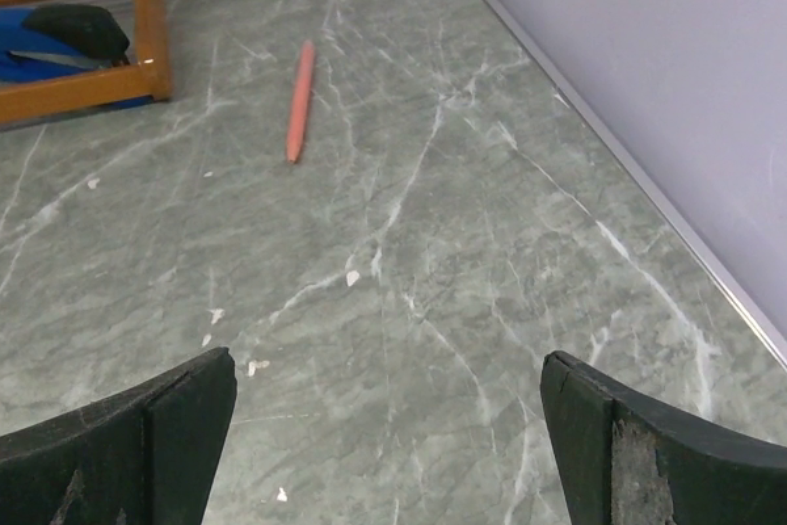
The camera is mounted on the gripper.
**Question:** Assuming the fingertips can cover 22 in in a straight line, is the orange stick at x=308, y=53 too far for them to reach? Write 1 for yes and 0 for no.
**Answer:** 0

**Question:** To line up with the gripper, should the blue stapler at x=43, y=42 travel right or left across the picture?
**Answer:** right

